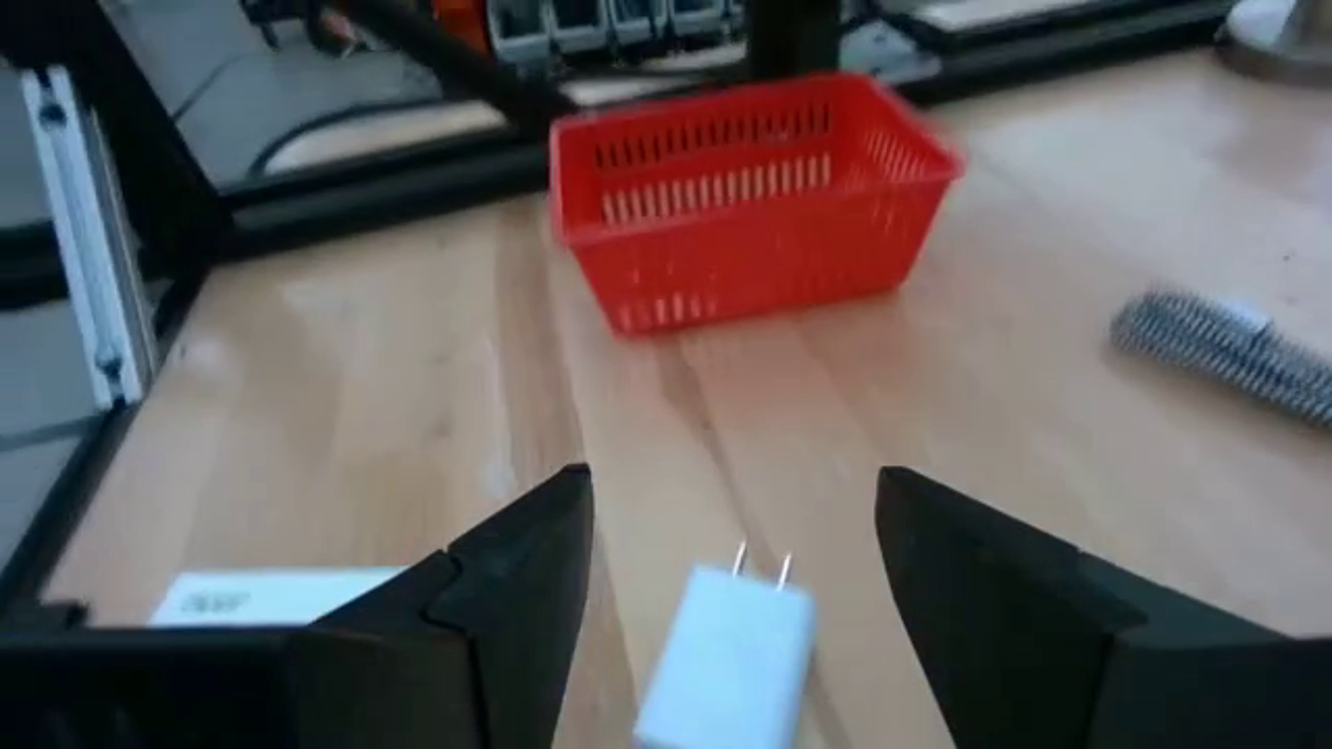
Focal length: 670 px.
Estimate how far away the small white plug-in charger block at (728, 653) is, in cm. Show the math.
Actual size ≈ 3.5 cm
Edge pixels: (669, 642), (806, 669)
Apparent size = √((806 - 669)² + (669 - 642)²) = 140 px
Distance = focal length × actual size / apparent size = 670 × 3.5 / 140 = 16.8 cm
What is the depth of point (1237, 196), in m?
0.307
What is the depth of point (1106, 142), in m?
0.360
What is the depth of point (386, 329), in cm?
30.6
